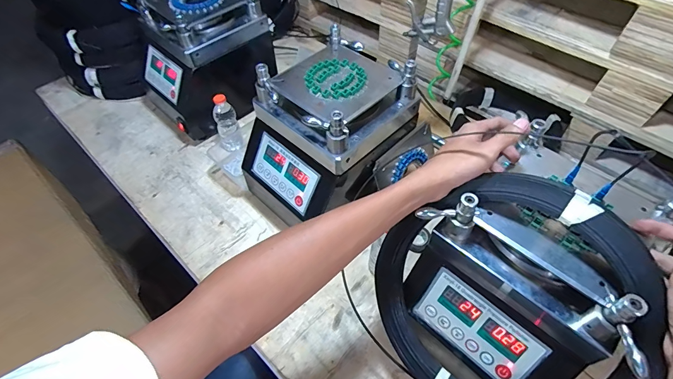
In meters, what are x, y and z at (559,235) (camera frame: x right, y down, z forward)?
(0.256, 0.053, 0.405)

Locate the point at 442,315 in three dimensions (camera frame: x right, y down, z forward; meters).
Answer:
(0.148, 0.176, 0.493)

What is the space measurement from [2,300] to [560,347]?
112.6 cm

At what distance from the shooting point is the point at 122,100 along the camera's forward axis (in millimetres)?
1018

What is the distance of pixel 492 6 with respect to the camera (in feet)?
2.793

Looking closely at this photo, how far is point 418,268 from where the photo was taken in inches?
20.31

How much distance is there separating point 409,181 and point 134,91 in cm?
98.4

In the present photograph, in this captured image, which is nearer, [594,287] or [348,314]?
[594,287]

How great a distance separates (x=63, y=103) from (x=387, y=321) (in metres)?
1.088

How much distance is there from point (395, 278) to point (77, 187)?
1.671 meters

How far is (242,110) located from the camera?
3.364ft

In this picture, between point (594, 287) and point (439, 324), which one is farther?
point (439, 324)

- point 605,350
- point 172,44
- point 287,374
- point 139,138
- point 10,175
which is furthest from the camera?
point 10,175

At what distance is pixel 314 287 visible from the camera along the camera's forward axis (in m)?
0.361

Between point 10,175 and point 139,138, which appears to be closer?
point 139,138

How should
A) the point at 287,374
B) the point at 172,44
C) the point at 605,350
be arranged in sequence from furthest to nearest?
the point at 172,44 → the point at 287,374 → the point at 605,350

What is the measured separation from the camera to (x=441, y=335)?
1.627 ft

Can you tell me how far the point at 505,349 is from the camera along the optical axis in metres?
0.447

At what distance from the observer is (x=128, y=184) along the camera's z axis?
2.720ft

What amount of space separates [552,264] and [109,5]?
4.042ft

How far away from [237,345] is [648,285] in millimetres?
391

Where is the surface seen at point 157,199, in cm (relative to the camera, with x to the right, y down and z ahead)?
(-40.7, 2.4, 80.1)

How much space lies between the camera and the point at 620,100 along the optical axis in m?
0.763
